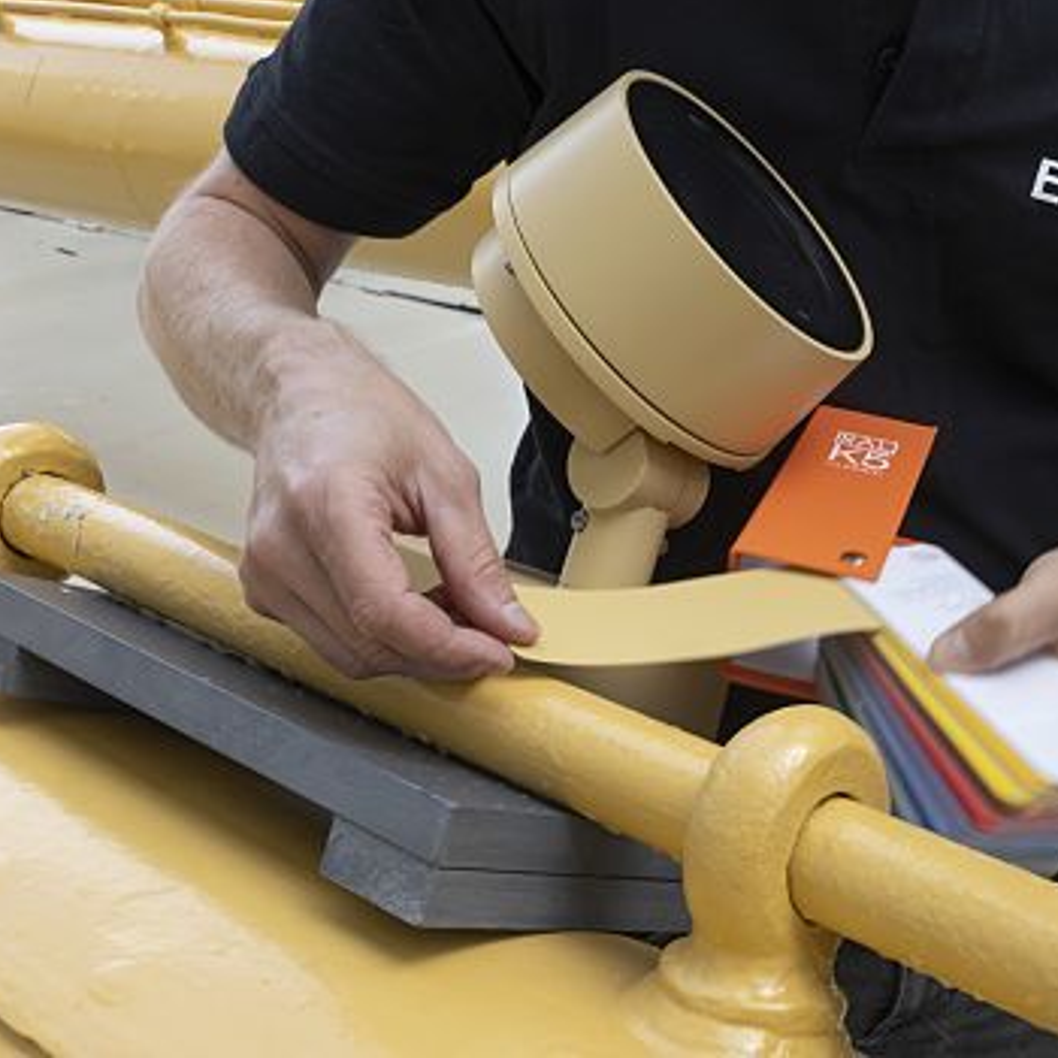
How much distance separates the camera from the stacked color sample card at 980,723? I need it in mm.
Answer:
1087
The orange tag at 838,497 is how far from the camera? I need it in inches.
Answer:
47.8
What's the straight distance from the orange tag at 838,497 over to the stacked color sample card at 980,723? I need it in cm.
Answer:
16.0
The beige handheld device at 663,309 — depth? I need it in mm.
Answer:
1166
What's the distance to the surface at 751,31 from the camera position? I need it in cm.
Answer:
129.6
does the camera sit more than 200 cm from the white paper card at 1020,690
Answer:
no
